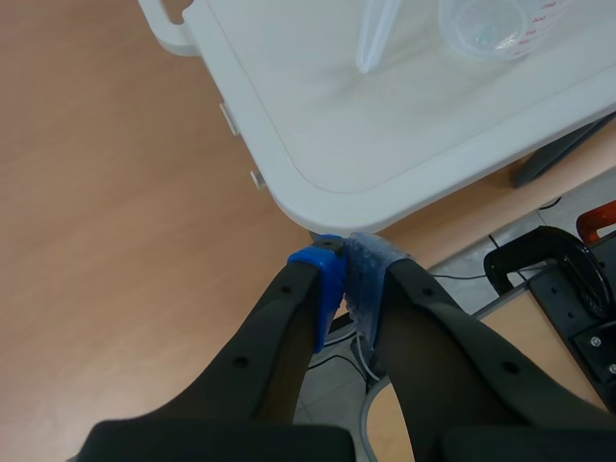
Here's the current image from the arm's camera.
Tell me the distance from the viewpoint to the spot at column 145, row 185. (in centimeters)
The spot at column 145, row 185 appears at a camera distance of 51.0 cm.
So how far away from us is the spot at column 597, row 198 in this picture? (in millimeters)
The spot at column 597, row 198 sits 1194 mm from the camera.
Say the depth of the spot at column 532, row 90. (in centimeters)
The estimated depth of the spot at column 532, row 90 from the camera is 24.8 cm.
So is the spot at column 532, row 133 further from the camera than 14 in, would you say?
No
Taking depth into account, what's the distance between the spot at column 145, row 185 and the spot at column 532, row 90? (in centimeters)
The distance of the spot at column 145, row 185 from the spot at column 532, row 90 is about 45.4 cm.
